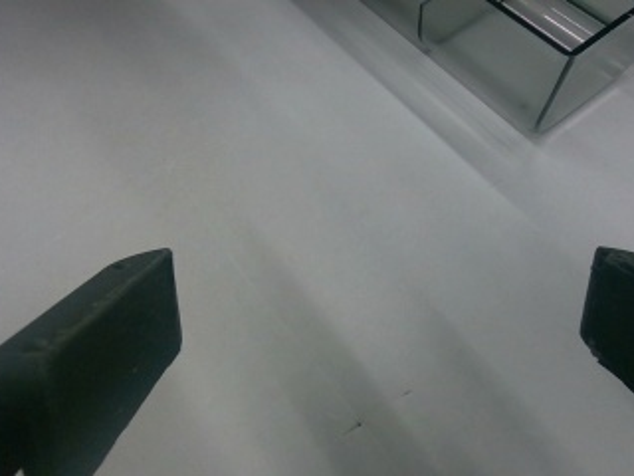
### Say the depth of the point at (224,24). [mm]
Depth: 206 mm.

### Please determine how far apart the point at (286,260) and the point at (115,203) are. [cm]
Approximately 7.4 cm.

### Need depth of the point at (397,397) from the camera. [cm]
Approximately 13.1 cm.

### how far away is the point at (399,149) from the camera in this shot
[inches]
That's 6.5 in.

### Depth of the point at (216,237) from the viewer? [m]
Looks like 0.162 m.

